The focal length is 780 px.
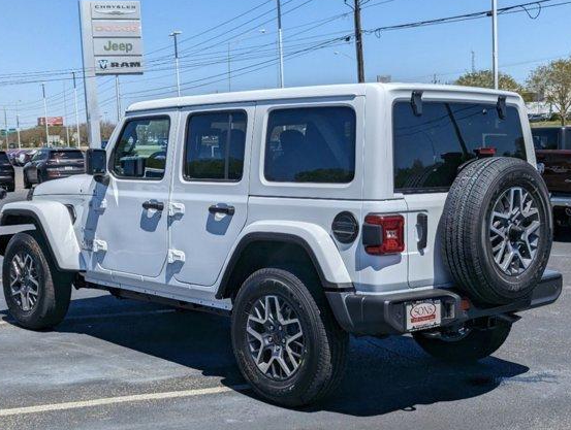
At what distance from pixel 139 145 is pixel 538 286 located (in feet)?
10.5

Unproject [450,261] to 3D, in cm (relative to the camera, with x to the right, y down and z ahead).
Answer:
(97, 27, 460)

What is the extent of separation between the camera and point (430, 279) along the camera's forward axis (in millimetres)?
4659

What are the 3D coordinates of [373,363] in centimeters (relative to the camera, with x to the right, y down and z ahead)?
(67, 113, 594)

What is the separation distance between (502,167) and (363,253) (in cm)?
98

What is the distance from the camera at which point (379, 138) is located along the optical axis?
14.7 ft

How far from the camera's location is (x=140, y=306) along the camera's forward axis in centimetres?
820

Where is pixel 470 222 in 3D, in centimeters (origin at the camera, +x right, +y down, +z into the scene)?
(107, 4, 450)

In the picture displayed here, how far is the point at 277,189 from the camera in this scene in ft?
16.3

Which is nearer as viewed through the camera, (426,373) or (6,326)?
(426,373)

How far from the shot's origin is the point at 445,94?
490 cm

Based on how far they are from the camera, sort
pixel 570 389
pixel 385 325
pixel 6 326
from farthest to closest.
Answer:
pixel 6 326 > pixel 570 389 > pixel 385 325

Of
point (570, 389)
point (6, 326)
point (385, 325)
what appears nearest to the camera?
point (385, 325)

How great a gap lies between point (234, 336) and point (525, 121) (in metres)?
2.58

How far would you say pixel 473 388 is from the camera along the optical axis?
5.33 meters

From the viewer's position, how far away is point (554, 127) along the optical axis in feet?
47.8

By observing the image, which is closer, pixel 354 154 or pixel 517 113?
pixel 354 154

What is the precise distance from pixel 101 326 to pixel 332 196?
11.7 feet

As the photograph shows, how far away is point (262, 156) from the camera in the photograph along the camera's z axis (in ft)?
16.7

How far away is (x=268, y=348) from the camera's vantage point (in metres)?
4.96

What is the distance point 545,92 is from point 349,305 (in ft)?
198

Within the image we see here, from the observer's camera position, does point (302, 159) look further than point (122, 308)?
No

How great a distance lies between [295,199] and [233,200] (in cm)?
55
